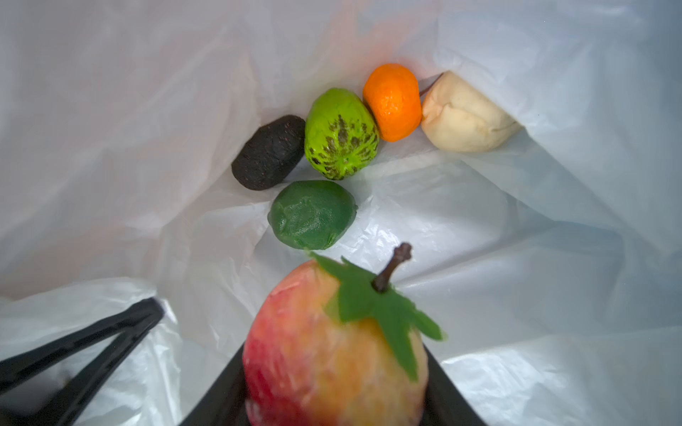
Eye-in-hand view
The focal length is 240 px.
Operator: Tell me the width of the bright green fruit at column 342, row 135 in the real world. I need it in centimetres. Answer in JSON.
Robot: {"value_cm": 6.6}
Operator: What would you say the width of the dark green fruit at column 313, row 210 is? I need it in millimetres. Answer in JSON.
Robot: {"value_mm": 67}
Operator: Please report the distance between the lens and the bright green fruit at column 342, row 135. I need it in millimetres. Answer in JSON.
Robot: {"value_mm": 198}
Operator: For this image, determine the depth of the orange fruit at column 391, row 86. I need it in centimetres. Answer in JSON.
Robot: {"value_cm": 19.4}
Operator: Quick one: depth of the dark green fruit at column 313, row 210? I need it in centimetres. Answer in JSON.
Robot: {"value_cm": 21.5}
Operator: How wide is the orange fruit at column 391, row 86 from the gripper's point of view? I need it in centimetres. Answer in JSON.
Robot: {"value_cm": 4.1}
